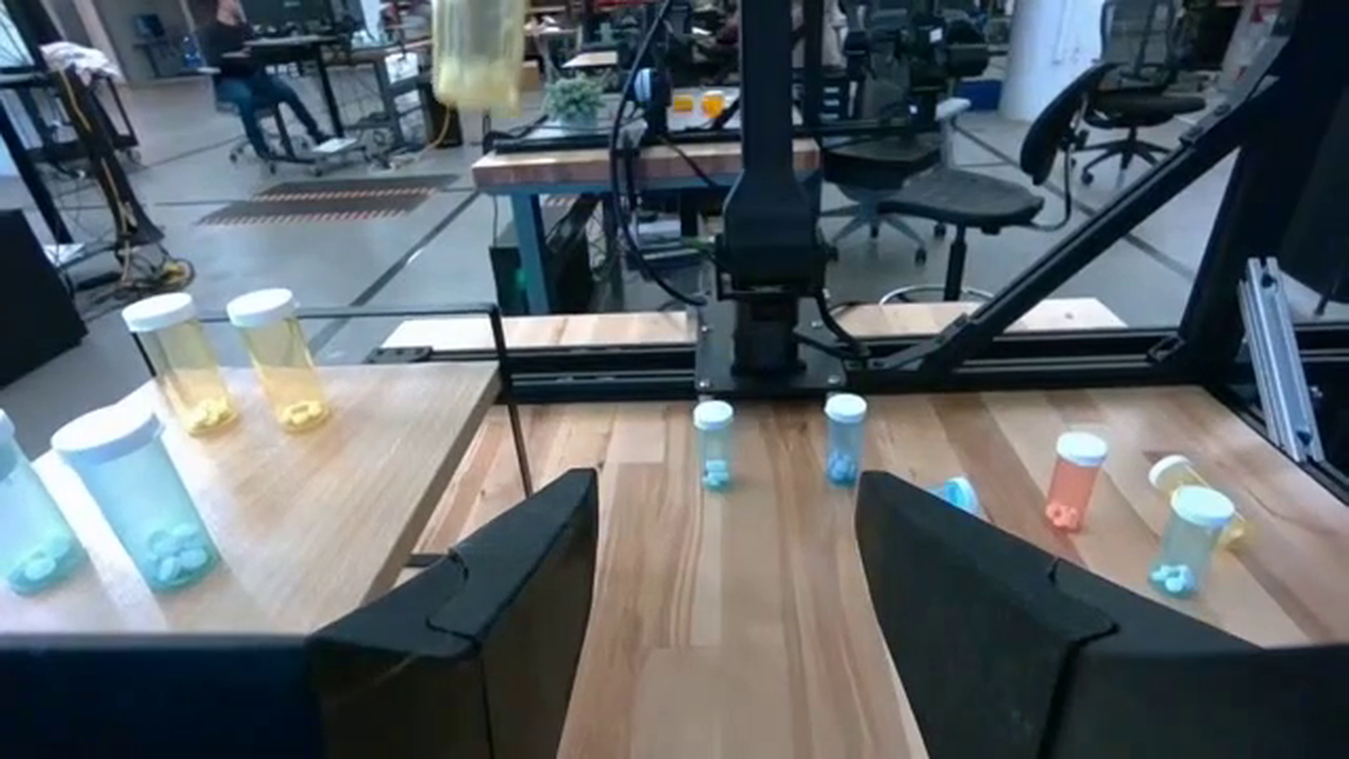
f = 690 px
The estimate for the length of the yellow medicine bottle at <264, 319> is 0.065 m.
When the yellow medicine bottle at <264, 319> and the pink bottle at <1084, 450> are compared by distance to the camera, the closer is the yellow medicine bottle.
